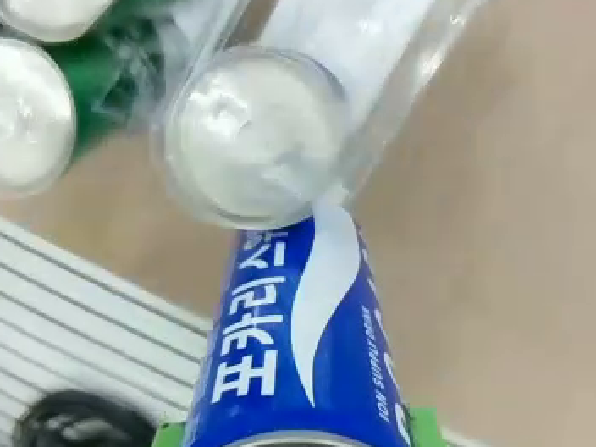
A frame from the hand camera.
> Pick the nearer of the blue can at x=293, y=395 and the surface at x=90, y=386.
The blue can at x=293, y=395 is closest.
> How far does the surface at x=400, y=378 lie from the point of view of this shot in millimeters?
Around 365 mm.
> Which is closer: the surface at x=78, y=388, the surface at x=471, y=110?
The surface at x=471, y=110.
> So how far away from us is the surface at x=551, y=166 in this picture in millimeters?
Looks like 308 mm.
